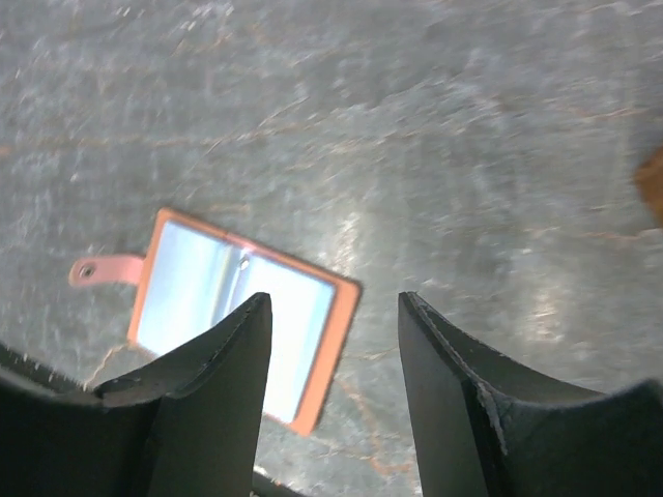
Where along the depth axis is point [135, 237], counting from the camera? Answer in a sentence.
It's 33.5 cm away.
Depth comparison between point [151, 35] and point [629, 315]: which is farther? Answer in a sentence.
Point [151, 35] is further.
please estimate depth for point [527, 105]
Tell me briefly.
Looks like 23.7 cm.
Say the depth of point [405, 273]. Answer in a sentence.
Its depth is about 26.4 cm.
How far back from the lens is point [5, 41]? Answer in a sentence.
That's 37.7 cm.
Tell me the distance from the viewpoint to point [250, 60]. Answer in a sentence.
It's 29.5 cm away.
